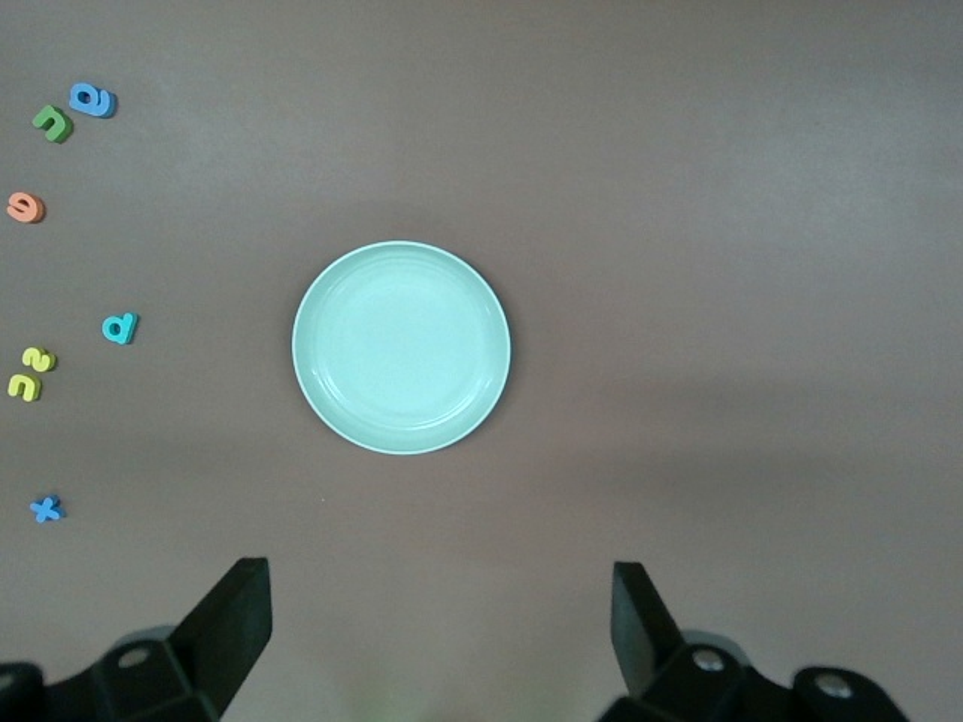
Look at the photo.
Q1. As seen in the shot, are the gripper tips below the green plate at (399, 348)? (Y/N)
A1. Y.

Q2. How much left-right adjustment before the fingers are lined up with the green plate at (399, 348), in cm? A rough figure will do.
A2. Left: 7 centimeters.

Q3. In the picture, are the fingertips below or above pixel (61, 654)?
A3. Above.

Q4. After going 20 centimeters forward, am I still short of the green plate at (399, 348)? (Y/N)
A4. Y.

